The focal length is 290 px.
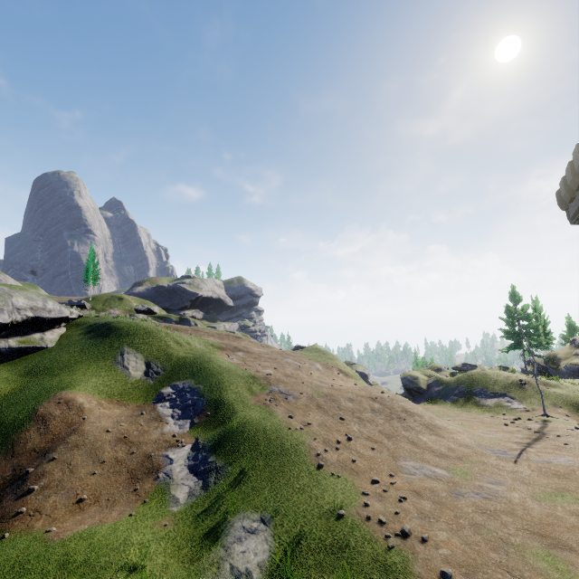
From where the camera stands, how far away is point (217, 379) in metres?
21.3

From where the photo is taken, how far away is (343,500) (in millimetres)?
10562

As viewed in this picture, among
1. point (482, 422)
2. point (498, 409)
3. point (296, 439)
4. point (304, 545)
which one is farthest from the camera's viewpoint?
point (498, 409)

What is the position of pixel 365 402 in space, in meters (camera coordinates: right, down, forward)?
(5.07, 7.47, 19.20)

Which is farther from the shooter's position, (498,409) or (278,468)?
(498,409)

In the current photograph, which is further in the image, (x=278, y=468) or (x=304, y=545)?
(x=278, y=468)

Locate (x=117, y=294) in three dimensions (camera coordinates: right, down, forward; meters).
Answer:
(-33.67, 0.97, 56.56)

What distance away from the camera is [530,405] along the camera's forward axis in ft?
76.4

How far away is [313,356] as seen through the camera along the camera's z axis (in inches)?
1209

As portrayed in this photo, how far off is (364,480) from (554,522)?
20.0ft

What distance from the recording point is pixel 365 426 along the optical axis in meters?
16.6

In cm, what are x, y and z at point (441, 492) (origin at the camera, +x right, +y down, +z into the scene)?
(585, 780, 1112)

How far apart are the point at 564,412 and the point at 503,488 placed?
1744 centimetres

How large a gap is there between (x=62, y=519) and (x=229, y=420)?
7.84 metres

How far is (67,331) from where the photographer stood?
1121 inches

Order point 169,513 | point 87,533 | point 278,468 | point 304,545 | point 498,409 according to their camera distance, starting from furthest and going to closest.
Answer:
point 498,409
point 278,468
point 169,513
point 87,533
point 304,545

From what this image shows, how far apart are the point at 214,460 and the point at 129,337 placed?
16.5 m

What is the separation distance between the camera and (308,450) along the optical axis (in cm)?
1399

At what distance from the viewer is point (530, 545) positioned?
8.23 m

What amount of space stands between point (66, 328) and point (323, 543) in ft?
103

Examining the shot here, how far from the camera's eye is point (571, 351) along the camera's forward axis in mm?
41094

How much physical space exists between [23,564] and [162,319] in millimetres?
42380

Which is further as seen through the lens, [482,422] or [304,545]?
[482,422]
